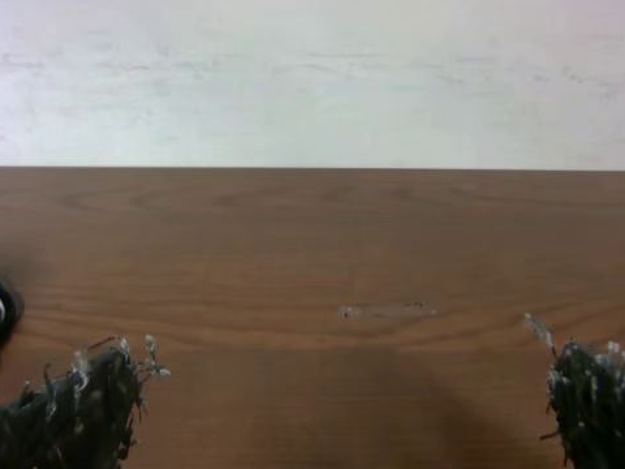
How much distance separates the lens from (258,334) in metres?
0.339

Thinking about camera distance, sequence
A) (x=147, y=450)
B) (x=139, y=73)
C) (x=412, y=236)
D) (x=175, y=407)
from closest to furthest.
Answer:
(x=147, y=450), (x=175, y=407), (x=412, y=236), (x=139, y=73)

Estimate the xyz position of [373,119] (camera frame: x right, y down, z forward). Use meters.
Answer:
(0.084, -0.159, 0.578)

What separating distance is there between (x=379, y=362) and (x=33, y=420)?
267 millimetres

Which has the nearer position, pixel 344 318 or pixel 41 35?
pixel 344 318

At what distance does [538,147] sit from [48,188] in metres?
0.675

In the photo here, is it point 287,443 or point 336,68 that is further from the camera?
point 336,68

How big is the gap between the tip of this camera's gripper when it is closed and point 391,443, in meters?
0.192

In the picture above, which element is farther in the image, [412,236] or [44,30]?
[44,30]

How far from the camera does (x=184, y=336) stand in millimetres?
338

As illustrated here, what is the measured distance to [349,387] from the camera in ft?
0.960

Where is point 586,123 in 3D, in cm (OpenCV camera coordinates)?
(38.3, -15.5, 56.6)

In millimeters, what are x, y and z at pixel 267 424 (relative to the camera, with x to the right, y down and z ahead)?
(-28, 121, 271)

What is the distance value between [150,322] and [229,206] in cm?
20.2

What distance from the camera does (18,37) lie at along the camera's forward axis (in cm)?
54.6

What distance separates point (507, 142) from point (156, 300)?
1.639ft

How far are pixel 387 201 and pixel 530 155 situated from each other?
24.1cm

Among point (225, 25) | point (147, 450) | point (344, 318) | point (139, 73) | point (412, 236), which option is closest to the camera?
point (147, 450)

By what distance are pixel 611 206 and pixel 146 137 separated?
0.625 metres

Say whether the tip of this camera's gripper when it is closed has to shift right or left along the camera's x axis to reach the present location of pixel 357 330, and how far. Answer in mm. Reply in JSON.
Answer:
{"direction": "right", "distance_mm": 32}

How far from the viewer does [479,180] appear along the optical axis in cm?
58.0

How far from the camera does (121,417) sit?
93 mm

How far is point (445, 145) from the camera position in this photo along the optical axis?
59.2cm

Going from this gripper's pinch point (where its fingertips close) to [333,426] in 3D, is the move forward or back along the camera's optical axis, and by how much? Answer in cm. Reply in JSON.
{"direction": "forward", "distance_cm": 17.3}

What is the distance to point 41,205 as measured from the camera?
0.529 metres

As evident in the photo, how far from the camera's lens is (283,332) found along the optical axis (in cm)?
34.0

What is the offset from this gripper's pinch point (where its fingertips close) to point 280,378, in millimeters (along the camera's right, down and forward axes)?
(-27, 68, 207)
